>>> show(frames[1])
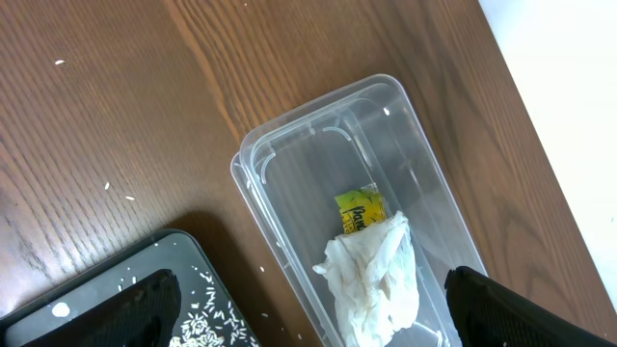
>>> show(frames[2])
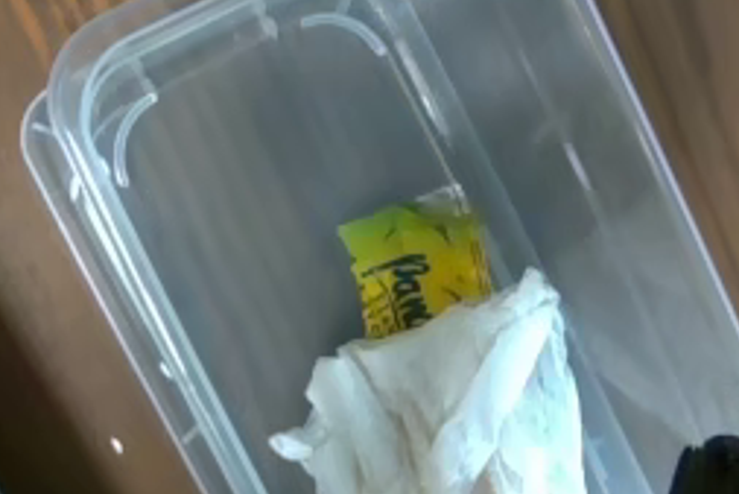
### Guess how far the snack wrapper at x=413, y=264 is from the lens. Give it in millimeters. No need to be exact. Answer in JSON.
{"result_mm": 314}

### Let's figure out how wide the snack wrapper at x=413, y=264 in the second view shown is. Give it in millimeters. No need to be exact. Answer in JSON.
{"result_mm": 44}

